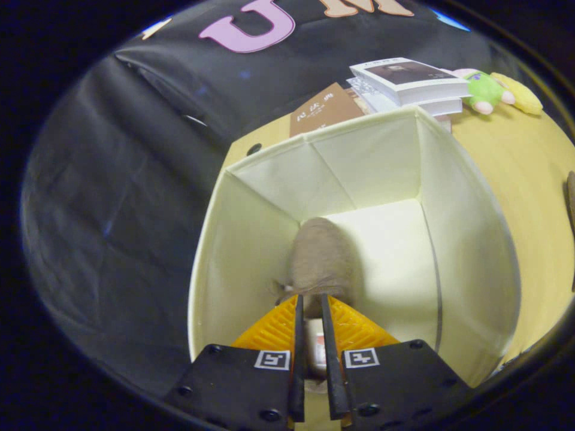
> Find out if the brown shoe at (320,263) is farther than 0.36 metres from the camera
No
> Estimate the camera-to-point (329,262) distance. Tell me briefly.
Roughly 0.179 metres.
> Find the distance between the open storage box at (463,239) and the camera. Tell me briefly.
0.092 metres.
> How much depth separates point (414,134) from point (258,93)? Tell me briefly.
Point (258,93) is 0.506 metres farther back.
